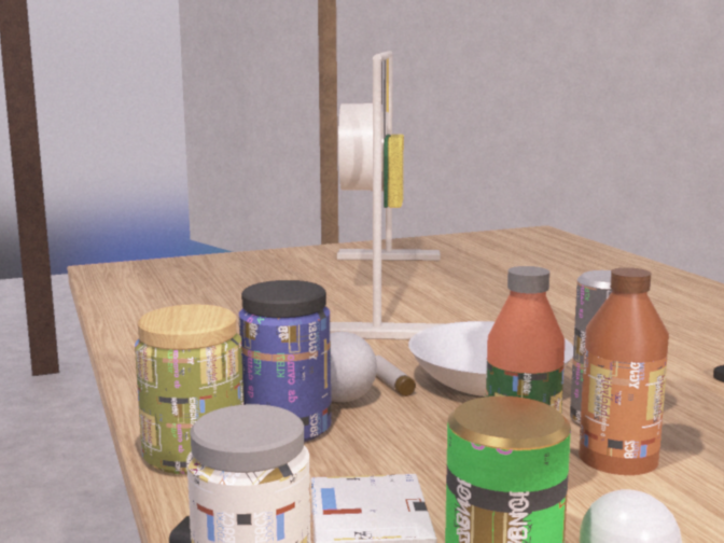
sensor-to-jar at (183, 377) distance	70.1 cm
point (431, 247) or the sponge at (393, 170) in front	The sponge at (393, 170)
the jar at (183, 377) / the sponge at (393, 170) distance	60.3 cm
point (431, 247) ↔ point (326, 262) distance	20.0 cm
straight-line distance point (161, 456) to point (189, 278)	63.5 cm
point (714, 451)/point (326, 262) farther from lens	Point (326, 262)
